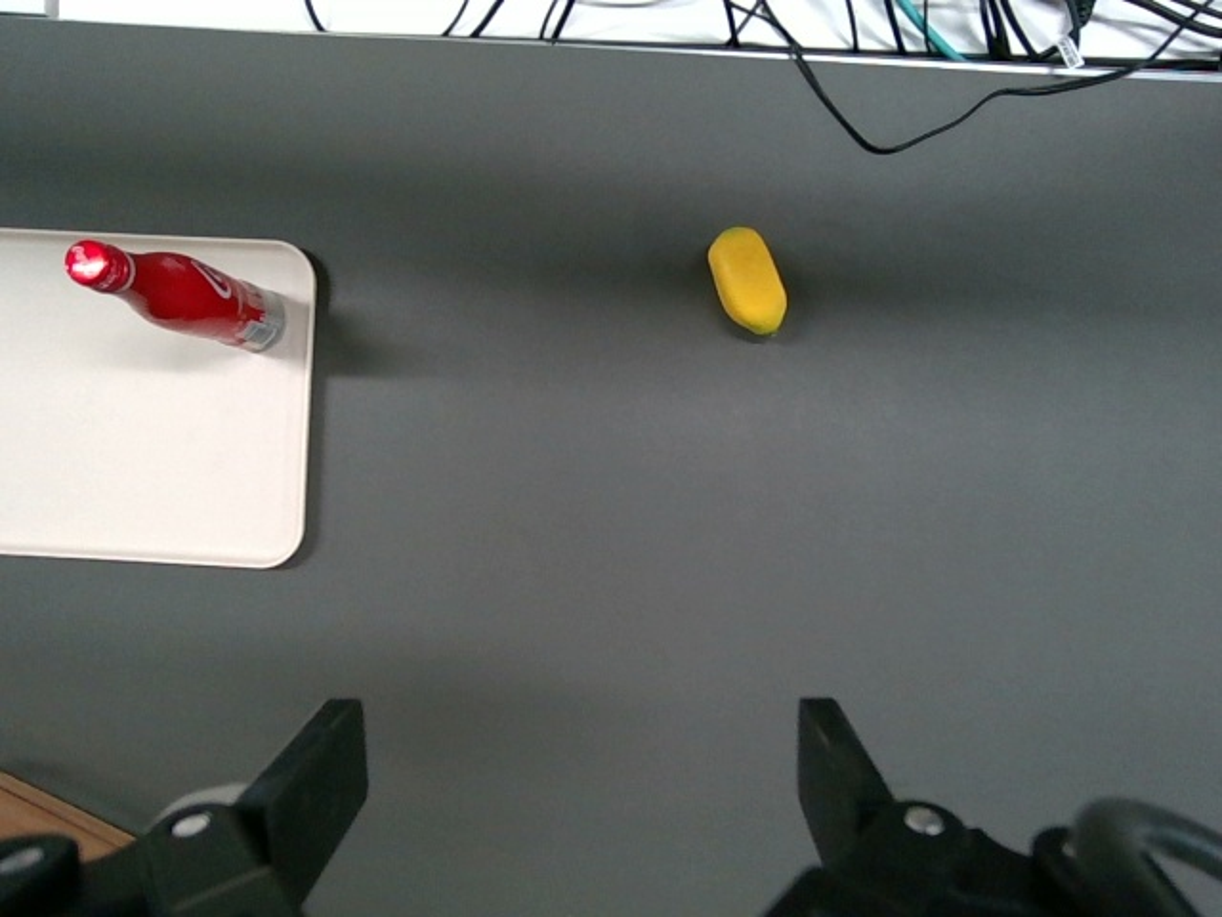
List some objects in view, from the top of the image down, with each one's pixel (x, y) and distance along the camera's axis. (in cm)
- yellow mango: [749, 285]; 55.6 cm
- red bottle: [172, 291]; 47.3 cm
- white tray: [123, 438]; 60.5 cm

